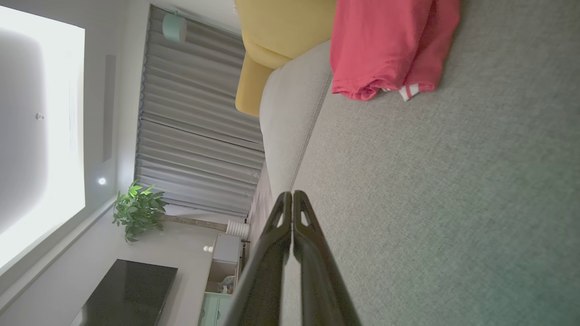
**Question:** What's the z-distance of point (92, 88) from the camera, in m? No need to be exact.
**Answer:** ~2.6 meters

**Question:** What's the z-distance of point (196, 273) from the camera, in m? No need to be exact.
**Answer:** ~2.9 meters

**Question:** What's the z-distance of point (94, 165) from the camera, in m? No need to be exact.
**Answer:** ~3.0 meters

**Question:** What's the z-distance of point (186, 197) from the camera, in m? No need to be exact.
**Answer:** ~4.0 meters

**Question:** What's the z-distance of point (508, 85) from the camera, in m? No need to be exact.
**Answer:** ~0.1 meters

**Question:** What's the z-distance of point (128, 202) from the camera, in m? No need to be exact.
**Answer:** ~3.1 meters

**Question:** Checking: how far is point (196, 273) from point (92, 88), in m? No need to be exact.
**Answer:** ~2.6 meters

